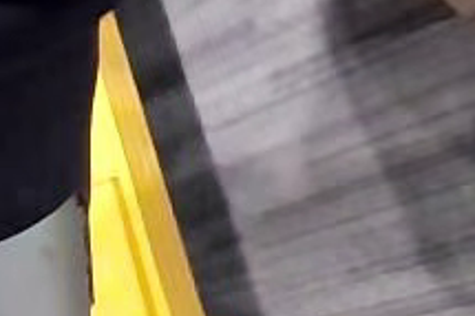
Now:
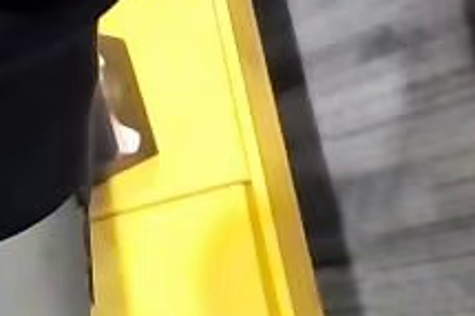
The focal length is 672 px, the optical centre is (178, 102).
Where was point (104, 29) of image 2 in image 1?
out of view
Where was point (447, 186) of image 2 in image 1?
[314, 163]
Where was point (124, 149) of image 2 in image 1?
out of view
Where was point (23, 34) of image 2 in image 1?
on the gripper
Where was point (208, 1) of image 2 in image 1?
hidden
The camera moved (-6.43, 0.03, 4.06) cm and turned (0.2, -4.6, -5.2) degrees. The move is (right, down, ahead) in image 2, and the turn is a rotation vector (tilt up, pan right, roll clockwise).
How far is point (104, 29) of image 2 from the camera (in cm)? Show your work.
Same point in image 1: out of view, so can't triangulate
Depth ≈ 56.6 cm
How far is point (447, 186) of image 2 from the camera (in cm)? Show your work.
Same point in image 1: (314, 163)
Lens distortion: small
Without the rotation = (314, 163) rotated by (-0.2, 4.6, 5.2) degrees = (365, 181)
Parallax in x = 365 - 447 = -82 px
Pixels from centre = 365 - 178 = 187 px
Depth = (focal length × move right - pixels from centre × move ahead) / parallax = (672 × (-6.43) - 187 × 4.06) / (-82) = (-4320.96 - 759.22) / (-82) = -5080.18 / (-82) = 62.0 cm
